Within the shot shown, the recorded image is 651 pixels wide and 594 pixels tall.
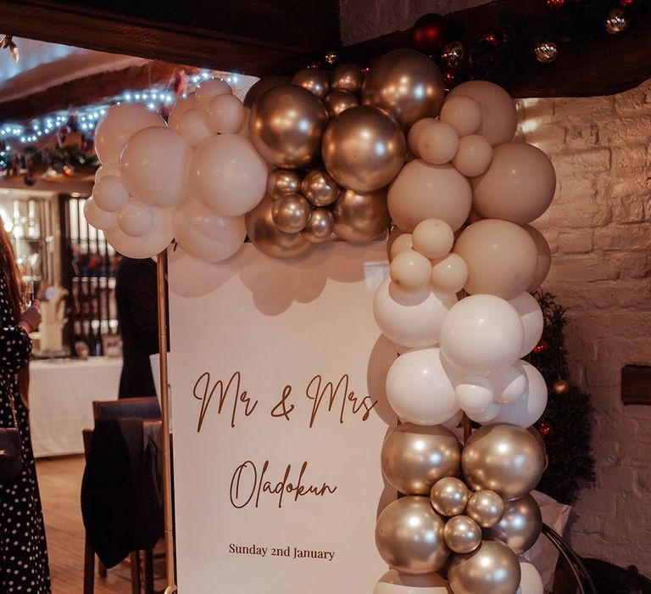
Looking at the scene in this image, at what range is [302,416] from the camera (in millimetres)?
2043

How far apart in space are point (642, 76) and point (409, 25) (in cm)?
71

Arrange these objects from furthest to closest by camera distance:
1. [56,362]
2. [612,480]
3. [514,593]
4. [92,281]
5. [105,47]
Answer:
1. [92,281]
2. [56,362]
3. [612,480]
4. [105,47]
5. [514,593]

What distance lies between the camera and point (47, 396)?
6.50 meters

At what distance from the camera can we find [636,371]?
8.80 ft

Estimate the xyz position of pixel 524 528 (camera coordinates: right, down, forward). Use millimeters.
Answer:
(429, 498, 1780)

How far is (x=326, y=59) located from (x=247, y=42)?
21 cm

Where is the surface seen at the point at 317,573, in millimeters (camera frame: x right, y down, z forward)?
(-20, 676, 2021)

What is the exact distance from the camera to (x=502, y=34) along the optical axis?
1846mm

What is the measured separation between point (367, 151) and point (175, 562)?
4.22 ft

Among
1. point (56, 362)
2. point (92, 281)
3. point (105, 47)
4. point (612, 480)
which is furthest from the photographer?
point (92, 281)

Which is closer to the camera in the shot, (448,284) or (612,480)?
(448,284)

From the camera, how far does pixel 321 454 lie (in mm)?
2027

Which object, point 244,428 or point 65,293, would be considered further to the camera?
point 65,293

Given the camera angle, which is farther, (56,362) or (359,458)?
(56,362)

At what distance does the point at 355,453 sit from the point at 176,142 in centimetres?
85

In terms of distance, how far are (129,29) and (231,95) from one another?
290 mm

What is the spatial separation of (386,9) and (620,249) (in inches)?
43.4

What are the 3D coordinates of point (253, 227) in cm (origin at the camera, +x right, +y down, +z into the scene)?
(-17, -16, 193)

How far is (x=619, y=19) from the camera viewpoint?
1717 mm

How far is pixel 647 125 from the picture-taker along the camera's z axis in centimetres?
263

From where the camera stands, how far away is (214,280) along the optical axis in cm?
211

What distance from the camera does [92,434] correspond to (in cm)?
331
